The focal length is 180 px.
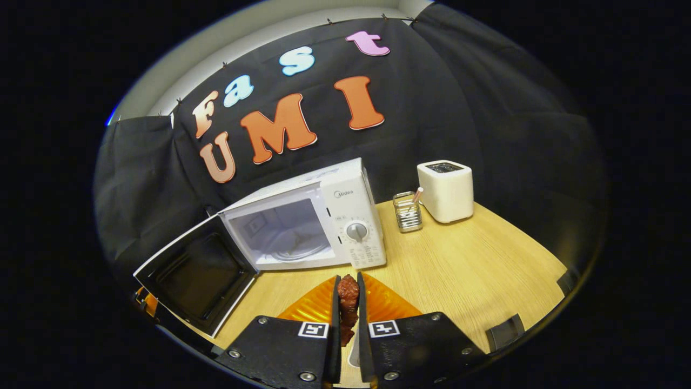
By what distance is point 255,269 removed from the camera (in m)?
0.412

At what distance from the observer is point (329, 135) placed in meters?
0.689

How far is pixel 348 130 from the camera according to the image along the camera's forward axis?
2.214 feet

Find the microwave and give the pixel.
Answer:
(323, 222)

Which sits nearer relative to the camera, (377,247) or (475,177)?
(377,247)

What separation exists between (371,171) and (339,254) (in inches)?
17.97

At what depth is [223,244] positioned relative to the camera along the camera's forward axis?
1.139 feet

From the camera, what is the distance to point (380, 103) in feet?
2.044

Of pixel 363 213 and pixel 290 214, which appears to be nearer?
pixel 363 213

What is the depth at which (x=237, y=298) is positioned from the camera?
0.290m

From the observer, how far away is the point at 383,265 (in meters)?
0.351

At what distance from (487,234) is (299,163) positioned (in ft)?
2.459

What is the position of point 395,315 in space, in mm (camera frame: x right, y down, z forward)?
(27, 74, 68)

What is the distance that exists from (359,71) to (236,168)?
2.659 ft

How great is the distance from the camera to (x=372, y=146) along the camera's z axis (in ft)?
2.262

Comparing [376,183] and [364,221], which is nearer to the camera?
[364,221]

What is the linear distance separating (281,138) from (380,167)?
1.528 feet

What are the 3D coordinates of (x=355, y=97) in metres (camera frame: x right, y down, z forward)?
(0.041, -0.470, 0.623)
